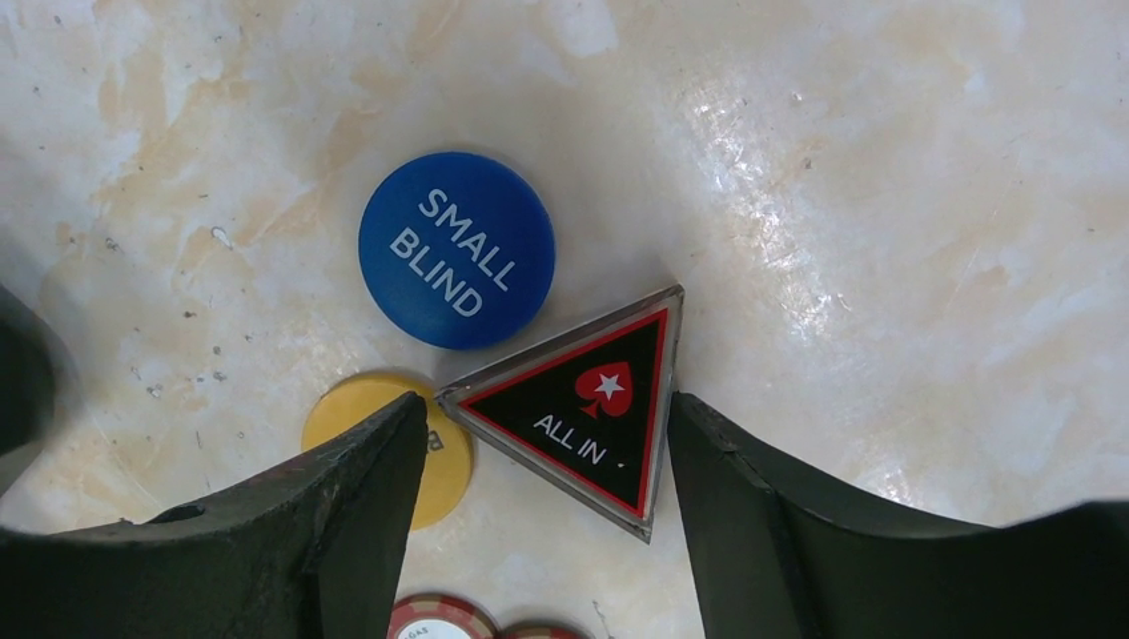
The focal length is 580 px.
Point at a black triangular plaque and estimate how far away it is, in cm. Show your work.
Pixel: (566, 405)
Edge pixels: (453, 383), (666, 413)
Apparent span = sqrt((666 - 453)^2 + (413 - 383)^2) = 215 px
Physical span ≈ 5.4 cm
Depth = focal length * physical span / apparent span = 580 * 5.4 / 215 = 14.6 cm
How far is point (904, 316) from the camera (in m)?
0.143
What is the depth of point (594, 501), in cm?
15.1
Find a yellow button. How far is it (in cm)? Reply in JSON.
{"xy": [366, 392], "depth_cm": 15.4}
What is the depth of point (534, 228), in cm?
13.8
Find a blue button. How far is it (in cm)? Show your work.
Pixel: (457, 229)
Edge pixels: (457, 152), (457, 349)
Apparent span = 349 - 152 = 197 px
Physical span ≈ 4.9 cm
Depth = focal length * physical span / apparent span = 580 * 4.9 / 197 = 14.4 cm
